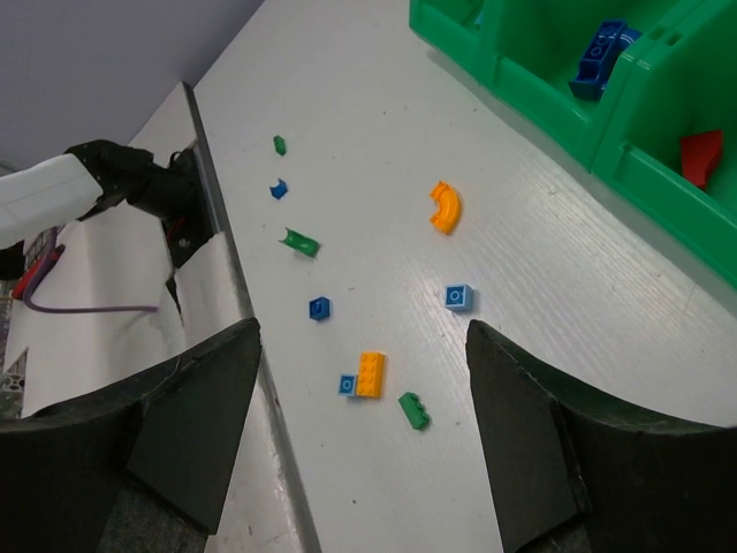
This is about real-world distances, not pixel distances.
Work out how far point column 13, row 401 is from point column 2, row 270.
Around 0.405 meters.
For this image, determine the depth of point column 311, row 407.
Around 0.370 meters.
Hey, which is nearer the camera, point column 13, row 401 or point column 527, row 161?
Point column 527, row 161.
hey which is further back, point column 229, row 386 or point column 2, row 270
Point column 2, row 270.
